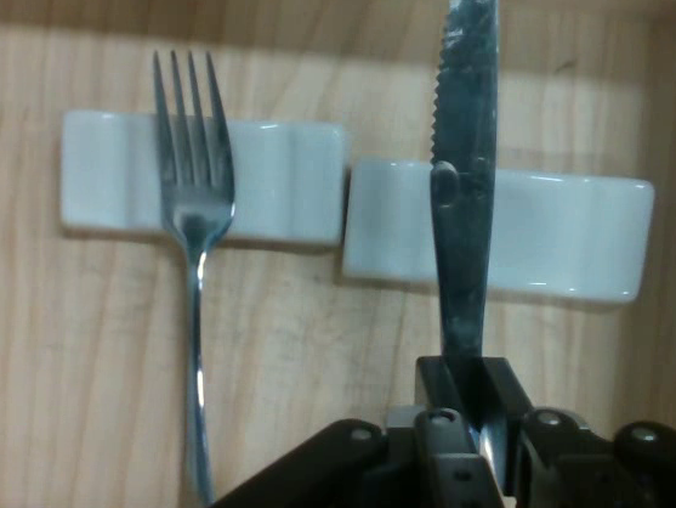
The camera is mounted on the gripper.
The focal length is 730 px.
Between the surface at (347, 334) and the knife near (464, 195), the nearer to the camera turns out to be the knife near (464, 195).
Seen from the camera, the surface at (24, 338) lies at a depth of 29.6 centimetres.
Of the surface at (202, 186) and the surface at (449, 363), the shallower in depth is the surface at (449, 363).
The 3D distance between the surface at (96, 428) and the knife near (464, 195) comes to 19.2 centimetres.
